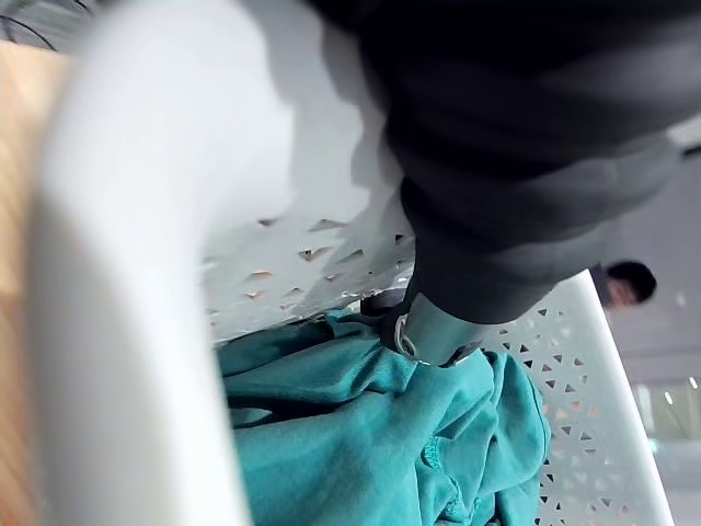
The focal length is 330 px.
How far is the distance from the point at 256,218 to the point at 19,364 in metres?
0.191

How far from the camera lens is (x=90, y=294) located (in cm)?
5.0

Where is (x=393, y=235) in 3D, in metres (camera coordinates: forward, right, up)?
(0.095, 0.010, 0.011)

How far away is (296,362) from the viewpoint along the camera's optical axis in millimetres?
121

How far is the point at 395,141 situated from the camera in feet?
0.212

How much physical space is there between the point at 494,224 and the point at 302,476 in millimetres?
91

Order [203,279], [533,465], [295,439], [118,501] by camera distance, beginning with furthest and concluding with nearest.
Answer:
[533,465] > [295,439] > [203,279] > [118,501]

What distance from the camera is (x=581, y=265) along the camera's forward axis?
0.249 feet

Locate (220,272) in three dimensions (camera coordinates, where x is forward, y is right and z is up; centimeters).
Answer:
(7.5, -3.1, 0.0)

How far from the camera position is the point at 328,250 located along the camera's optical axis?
91 millimetres

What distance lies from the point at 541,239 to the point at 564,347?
176mm

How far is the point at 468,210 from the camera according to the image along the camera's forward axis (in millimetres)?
62

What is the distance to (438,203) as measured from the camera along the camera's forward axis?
6.7 centimetres

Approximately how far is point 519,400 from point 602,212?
170mm

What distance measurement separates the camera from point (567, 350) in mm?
205

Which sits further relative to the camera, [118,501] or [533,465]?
[533,465]

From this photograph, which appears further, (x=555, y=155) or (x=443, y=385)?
(x=443, y=385)
